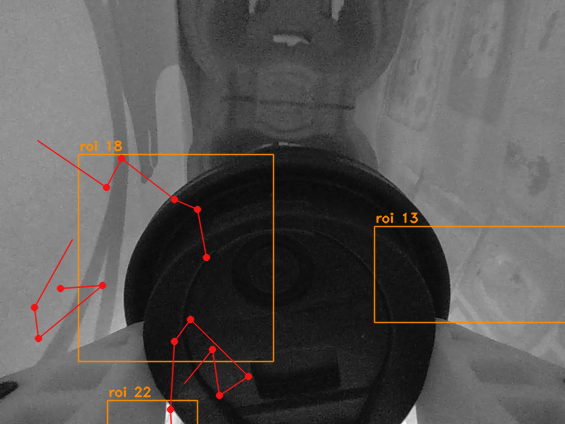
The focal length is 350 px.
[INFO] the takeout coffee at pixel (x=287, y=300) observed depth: 7.7 cm
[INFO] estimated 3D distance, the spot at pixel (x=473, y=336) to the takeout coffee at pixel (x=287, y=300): 4.5 cm
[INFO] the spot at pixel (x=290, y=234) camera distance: 7.2 cm
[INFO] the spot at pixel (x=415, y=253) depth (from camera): 8.3 cm
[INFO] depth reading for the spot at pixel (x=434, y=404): 6.5 cm
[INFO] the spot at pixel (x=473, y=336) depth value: 8.0 cm
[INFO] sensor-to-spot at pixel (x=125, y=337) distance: 8.2 cm
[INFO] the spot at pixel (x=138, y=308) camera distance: 8.4 cm
